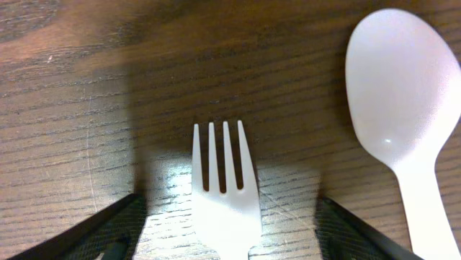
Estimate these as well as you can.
Operator: Is the thin white handle at pixel [434, 245] less than 0.046 m away from the gripper tips or not?
Robot: No
